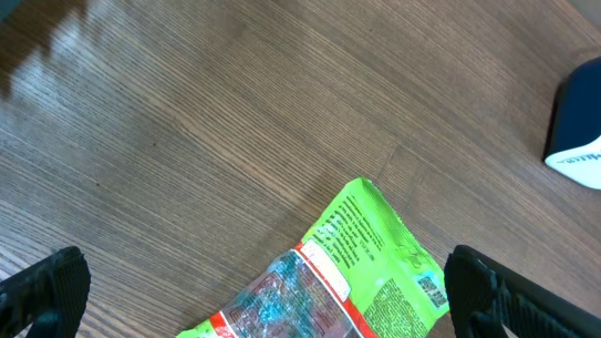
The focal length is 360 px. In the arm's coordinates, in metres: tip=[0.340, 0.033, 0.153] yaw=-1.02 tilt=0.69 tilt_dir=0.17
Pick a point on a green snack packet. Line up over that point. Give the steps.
Green snack packet: pixel (352, 286)
Where the gripper would land: (196, 227)
Gap right in the picture ≈ 0.110 m
Gap up in the picture ≈ -0.041 m
Picture right, in the arm's axes = (cos(yaw), sin(yaw)) = (cos(-1.02), sin(-1.02)) = (0.523, -0.852)
Picture up, in the arm's axes = (-sin(yaw), cos(yaw)) = (0.852, 0.523)
Move = gap right * picture right + gap up * picture up = 0.110 * (0.523, -0.852) + (-0.041) * (0.852, 0.523) = (0.023, -0.115) m
New position = tip + move = (0.340, 0.033) + (0.023, -0.115) = (0.363, -0.082) m
Distance to move = sqrt(0.023^2 + (-0.115)^2) = 0.117 m
Lined up before the move (within 0.02 m)? 0.117 >= 0.02, so no
